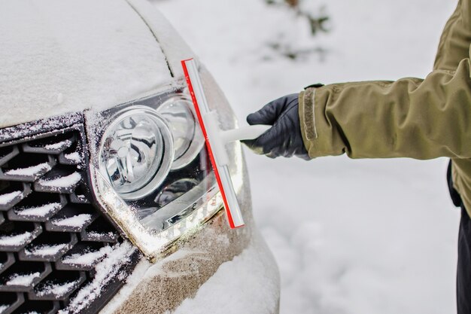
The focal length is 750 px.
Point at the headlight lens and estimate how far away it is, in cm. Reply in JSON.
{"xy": [153, 169], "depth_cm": 121.2}
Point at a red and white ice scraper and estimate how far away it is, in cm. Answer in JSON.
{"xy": [219, 141], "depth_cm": 124.6}
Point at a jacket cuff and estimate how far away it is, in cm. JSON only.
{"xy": [318, 123], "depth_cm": 128.1}
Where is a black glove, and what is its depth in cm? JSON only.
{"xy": [279, 129], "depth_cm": 130.9}
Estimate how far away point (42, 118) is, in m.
1.08
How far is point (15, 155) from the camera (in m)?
1.05
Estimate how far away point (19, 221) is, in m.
1.05
